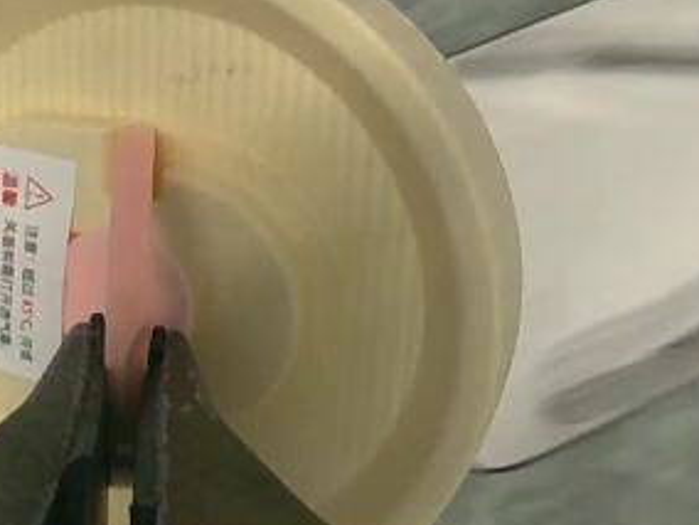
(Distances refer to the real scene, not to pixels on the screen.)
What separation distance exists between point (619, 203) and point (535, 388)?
0.289ft

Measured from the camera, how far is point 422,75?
0.136m

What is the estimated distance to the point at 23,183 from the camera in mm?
145

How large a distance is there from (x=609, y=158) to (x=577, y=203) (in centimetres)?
2.4

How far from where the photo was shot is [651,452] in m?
0.430

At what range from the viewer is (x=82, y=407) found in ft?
0.340

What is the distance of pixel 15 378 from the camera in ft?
0.510

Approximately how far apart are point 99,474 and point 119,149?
6.6 centimetres

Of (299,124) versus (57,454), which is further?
(299,124)

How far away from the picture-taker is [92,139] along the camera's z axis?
0.143 metres

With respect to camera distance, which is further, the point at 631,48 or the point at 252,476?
the point at 631,48

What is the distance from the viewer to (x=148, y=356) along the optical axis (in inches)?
5.05

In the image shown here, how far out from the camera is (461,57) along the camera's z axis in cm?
39.0

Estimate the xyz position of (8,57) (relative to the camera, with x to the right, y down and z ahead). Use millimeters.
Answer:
(-53, -32, 144)

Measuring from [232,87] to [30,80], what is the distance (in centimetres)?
3.3

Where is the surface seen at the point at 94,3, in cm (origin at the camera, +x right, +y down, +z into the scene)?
(-3.8, -3.9, 14.0)

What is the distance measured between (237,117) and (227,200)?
1.3 centimetres

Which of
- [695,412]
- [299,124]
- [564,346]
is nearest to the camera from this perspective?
[299,124]

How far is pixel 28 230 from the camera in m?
0.147

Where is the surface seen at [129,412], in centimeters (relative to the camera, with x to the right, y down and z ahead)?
(-2.4, 1.6, 10.4)

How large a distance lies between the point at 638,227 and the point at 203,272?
313mm

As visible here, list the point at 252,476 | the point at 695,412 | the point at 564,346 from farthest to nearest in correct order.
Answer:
the point at 695,412, the point at 564,346, the point at 252,476

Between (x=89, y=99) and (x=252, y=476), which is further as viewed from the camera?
(x=89, y=99)
